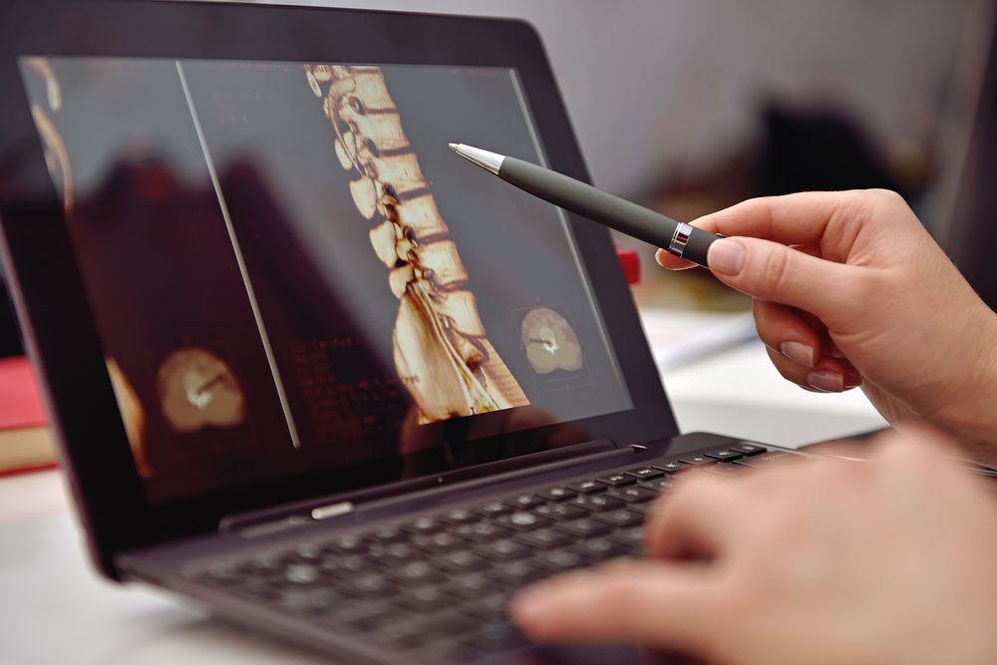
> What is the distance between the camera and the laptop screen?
54.8 cm.
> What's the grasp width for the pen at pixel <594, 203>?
1.1 cm.
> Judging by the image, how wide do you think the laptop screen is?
21.0 cm.
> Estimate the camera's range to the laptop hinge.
53.4 cm.
